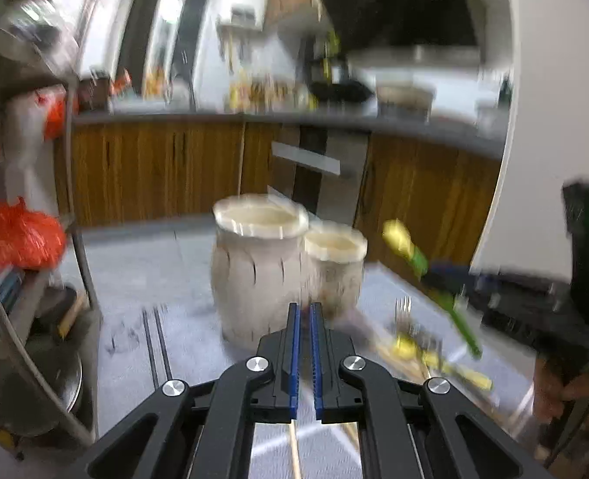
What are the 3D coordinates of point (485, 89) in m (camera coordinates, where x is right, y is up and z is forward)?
(0.787, 0.635, 0.770)

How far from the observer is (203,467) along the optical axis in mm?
38

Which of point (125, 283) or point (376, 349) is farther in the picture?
point (125, 283)

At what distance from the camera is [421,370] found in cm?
24.3

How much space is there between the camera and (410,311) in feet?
1.143

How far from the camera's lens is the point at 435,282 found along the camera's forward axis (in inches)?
6.84

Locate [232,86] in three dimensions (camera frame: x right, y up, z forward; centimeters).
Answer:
(-45.4, 111.3, 168.6)

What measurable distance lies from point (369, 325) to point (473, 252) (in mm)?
336

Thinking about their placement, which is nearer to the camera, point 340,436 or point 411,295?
point 340,436

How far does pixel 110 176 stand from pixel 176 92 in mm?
854

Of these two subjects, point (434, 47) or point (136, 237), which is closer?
point (434, 47)

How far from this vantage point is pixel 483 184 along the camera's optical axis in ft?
1.436

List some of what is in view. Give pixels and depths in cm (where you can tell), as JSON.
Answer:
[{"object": "spoon", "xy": [411, 253]}, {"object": "short jar", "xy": [337, 261], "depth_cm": 25.4}, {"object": "tall jar", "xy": [258, 266], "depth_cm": 20.7}]

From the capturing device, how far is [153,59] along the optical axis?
1555 millimetres

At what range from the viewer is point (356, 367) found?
0.074 metres

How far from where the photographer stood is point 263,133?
1325mm

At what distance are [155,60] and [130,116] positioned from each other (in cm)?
86.7

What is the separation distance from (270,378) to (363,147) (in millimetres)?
758
